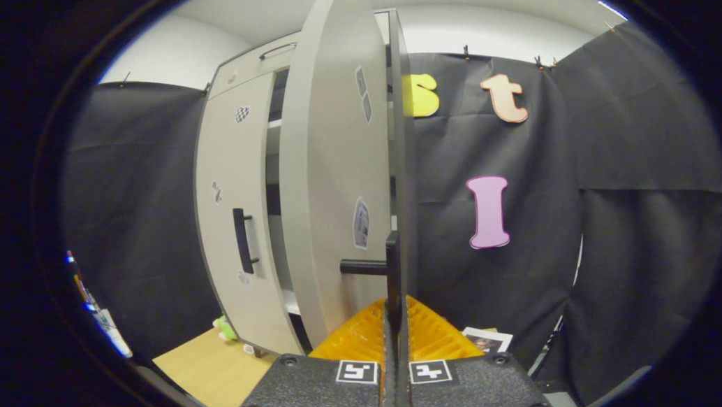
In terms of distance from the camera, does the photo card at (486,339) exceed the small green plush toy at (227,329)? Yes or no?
no

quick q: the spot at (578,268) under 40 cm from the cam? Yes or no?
no

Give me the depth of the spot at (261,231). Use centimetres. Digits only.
41.1

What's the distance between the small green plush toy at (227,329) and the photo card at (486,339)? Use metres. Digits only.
0.928

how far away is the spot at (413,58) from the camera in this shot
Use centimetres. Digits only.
82.6

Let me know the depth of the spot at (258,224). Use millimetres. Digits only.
412

